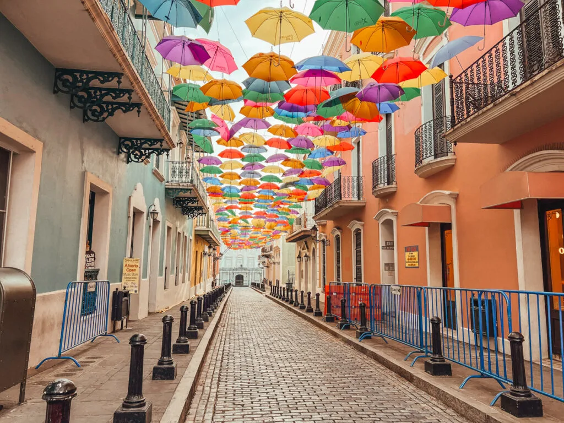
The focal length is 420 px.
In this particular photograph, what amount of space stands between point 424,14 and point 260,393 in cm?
664

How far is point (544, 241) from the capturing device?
312 inches

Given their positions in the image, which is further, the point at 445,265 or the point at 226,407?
the point at 445,265

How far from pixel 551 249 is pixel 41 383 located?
8.56m

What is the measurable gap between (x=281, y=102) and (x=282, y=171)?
7485mm

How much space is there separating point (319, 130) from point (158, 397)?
10.0 m

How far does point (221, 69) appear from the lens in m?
9.16

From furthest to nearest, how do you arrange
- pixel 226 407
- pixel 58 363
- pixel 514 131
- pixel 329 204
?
1. pixel 329 204
2. pixel 514 131
3. pixel 58 363
4. pixel 226 407

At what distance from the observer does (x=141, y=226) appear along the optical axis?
13648 mm

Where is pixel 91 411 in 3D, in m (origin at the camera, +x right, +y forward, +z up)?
(-2.00, 4.45, -2.11)

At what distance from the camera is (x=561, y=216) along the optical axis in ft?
24.7

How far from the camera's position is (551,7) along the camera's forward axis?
21.3ft

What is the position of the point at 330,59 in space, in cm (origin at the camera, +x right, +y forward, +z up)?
(99, 859, 310)

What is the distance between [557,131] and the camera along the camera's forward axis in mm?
7164

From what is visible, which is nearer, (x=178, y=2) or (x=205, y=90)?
(x=178, y=2)

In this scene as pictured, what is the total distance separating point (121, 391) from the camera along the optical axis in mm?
5262

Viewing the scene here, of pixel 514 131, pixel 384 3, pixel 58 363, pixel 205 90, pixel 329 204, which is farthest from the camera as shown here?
pixel 329 204

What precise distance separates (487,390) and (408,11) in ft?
19.7

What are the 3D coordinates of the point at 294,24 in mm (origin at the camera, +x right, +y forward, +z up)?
(238, 7750, 3434)

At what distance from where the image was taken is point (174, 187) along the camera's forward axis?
17453 mm

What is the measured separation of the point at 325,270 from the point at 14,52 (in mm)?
20546

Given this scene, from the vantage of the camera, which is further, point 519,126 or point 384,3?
point 384,3

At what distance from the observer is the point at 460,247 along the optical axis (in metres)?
10.2
